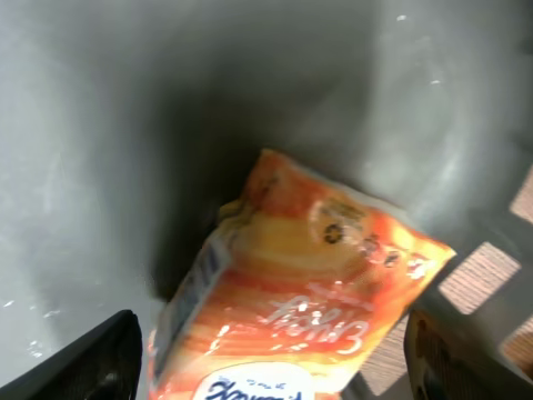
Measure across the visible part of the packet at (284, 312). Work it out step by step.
Physical span ≈ 5.1 cm
Edges: (199, 253), (360, 365)
Apparent span = √((360 - 199)² + (365 - 253)²) = 196 px
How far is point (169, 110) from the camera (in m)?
0.09
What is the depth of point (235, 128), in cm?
9.2
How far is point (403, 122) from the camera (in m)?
0.10
